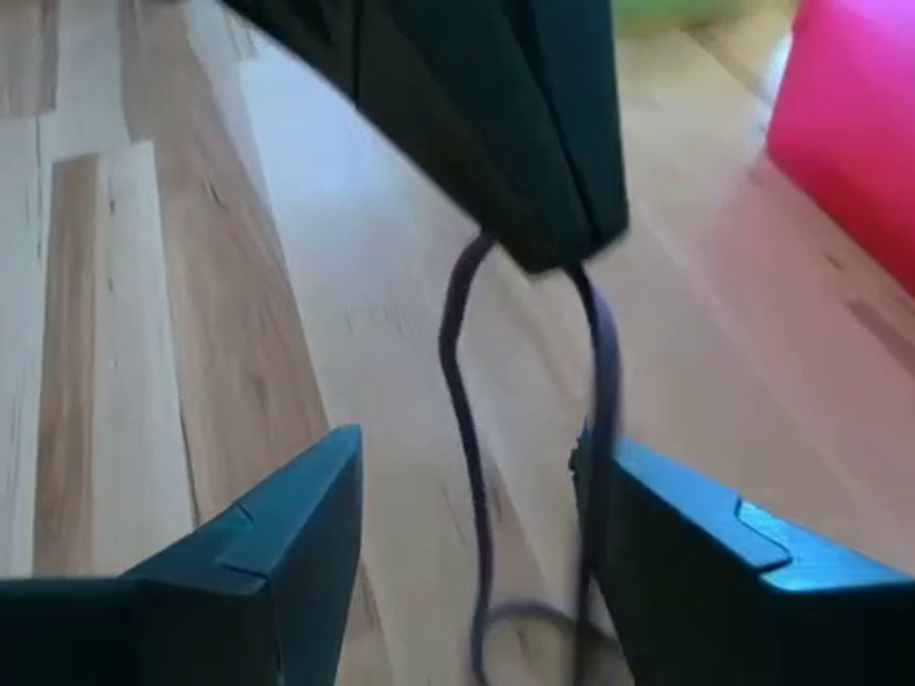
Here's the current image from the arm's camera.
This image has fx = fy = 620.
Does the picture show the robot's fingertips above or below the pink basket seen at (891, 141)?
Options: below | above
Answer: below
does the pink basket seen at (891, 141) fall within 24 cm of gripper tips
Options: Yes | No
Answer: Yes
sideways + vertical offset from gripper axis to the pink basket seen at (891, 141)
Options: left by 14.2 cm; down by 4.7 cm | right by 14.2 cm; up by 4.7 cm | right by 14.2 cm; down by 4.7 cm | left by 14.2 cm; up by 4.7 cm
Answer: right by 14.2 cm; up by 4.7 cm
